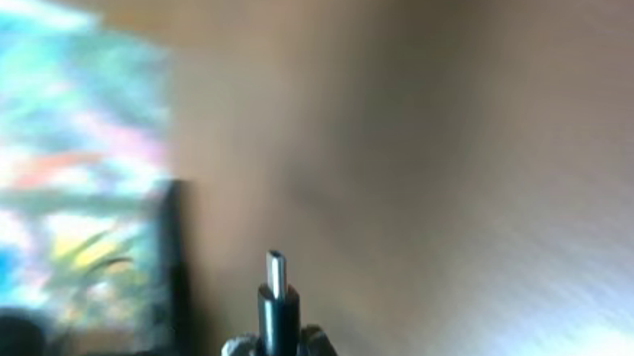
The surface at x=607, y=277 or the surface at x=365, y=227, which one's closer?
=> The surface at x=607, y=277
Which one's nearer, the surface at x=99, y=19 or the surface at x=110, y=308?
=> The surface at x=99, y=19
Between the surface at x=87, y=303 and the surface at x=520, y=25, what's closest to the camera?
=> The surface at x=520, y=25
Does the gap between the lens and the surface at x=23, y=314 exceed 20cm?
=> Yes
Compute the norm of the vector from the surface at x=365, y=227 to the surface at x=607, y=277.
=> 10.2cm
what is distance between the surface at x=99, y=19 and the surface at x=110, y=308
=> 98.7cm
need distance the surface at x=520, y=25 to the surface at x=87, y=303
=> 144.9cm
